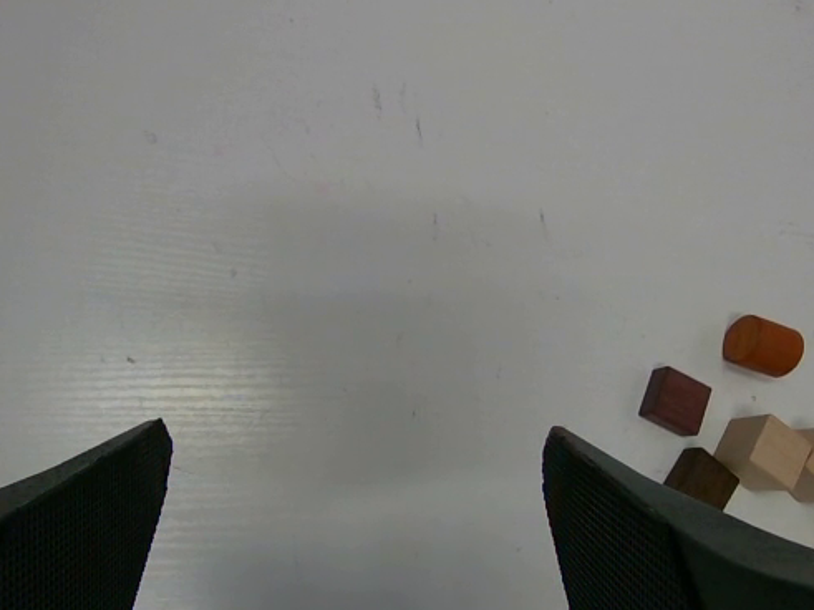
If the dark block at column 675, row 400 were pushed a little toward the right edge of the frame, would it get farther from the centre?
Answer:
yes
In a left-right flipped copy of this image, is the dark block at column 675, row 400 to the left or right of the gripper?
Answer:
left
